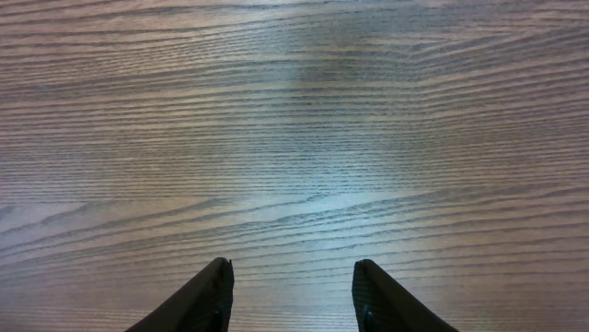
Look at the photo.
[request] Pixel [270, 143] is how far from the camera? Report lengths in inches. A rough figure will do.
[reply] About 8 inches
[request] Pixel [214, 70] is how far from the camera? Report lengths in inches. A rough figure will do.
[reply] About 7 inches
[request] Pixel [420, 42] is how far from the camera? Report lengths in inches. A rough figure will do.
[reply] About 6 inches
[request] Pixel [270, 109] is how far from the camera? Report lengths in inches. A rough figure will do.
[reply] About 7 inches
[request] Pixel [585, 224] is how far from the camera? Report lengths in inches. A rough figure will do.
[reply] About 8 inches
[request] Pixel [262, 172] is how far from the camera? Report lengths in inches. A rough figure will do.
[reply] About 8 inches
